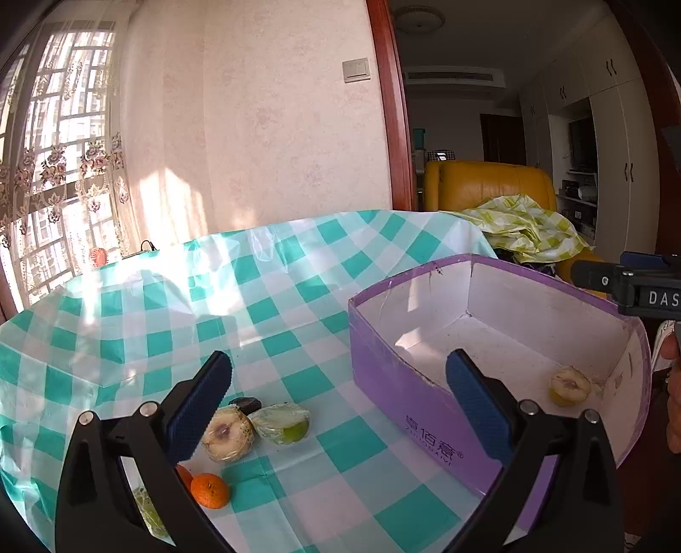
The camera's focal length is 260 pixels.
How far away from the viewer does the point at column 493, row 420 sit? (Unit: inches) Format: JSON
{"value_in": 2.5}

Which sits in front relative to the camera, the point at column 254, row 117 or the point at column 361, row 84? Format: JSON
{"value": "point at column 361, row 84"}

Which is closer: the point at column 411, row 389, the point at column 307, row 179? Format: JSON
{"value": "point at column 411, row 389"}

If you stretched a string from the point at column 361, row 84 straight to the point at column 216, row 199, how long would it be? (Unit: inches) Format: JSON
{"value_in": 30.3}

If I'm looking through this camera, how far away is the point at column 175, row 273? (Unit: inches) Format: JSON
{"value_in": 19.2}

